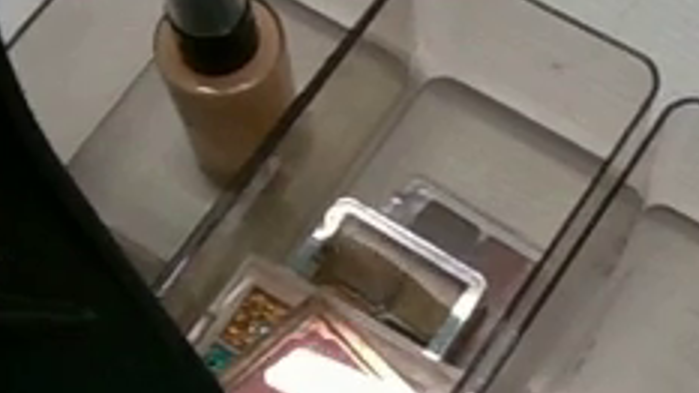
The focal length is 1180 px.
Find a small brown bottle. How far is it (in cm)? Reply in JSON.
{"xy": [217, 40], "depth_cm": 30.7}
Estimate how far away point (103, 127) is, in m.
0.38
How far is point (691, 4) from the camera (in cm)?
38.7
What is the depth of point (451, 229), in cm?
34.8
